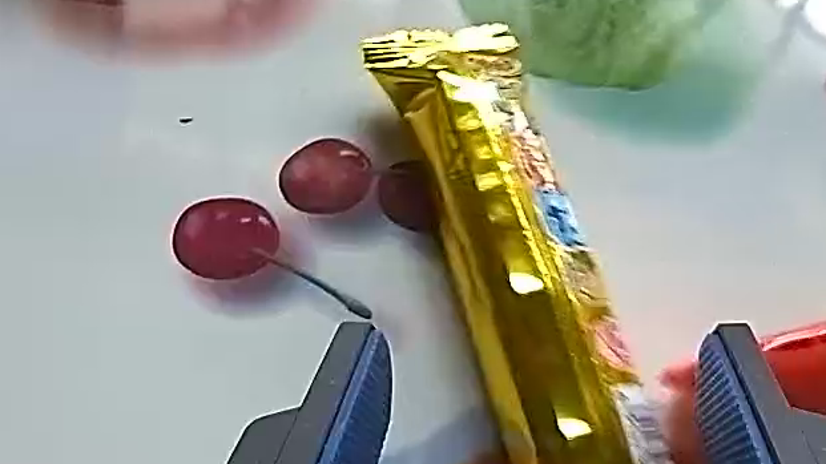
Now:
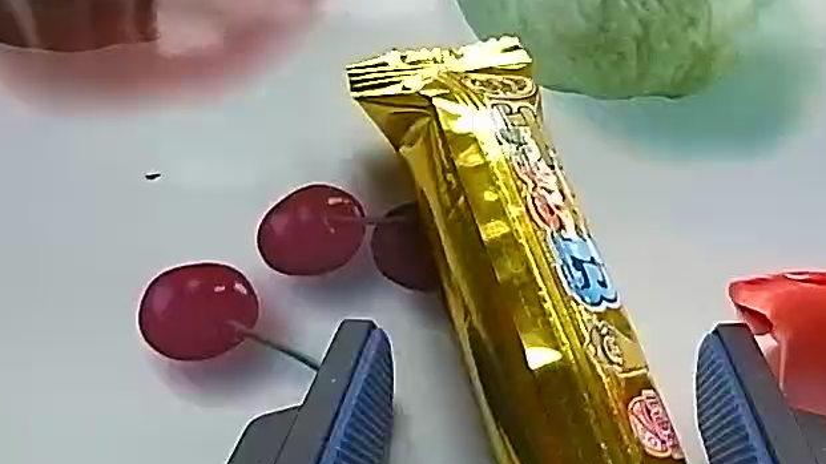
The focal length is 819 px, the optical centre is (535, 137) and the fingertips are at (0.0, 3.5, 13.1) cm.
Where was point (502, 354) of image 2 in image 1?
[491, 282]
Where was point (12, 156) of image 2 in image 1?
[47, 95]
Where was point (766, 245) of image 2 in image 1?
[708, 222]
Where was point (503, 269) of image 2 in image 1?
[494, 213]
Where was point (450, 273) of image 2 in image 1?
[447, 216]
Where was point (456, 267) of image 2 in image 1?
[454, 212]
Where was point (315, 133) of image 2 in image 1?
[328, 94]
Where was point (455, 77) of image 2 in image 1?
[454, 55]
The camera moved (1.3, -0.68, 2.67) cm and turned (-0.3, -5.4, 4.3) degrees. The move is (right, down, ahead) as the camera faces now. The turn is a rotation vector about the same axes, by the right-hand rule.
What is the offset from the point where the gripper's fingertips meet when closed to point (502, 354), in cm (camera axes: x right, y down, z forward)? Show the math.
In image 1: (491, 282)
Lens distortion: small
With the camera's turn undone = (491, 282) rotated by (0.3, 5.4, -4.3) degrees = (579, 278)
Disparity in x = 579 - 502 = 77 px
Pixels from centre = 579 - 535 = 44 px
Depth = (focal length × move right - pixels from centre × move ahead) / disparity = (819 × 1.3 - 44 × 2.67) / 77 = (1064.7 - 117.48) / 77 = 947.22 / 77 = 12.3 cm
Right of the camera = (x - centre x) × depth / focal length = (502 - 535) × 12.3 / 819 = -0.5 cm
Down from the camera = (y - centre y) × depth / focal length = (354 - 137) × 12.3 / 819 = 3.3 cm
From the fingertips = (right, down, depth) - fingertips = (-0.5, 3.3, 12.3) - (0.0, 3.5, 13.1) = (-0.5, -0.2, -0.8) cm
Is that point where the fingertips would close? yes
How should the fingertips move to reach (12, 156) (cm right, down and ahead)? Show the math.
In image 1: (47, 95)
Lens distortion: too large to triangulate
Depth ≈ 13.7 cm
Right of the camera ≈ -10.3 cm
Down from the camera ≈ 0.4 cm
From the fingertips = (right, down, depth) - fingertips = (-10.3, 0.4, 13.7) - (0.0, 3.5, 13.1) = (-10.3, -3.1, 0.6) cm
Is that point where the fingertips would close? no
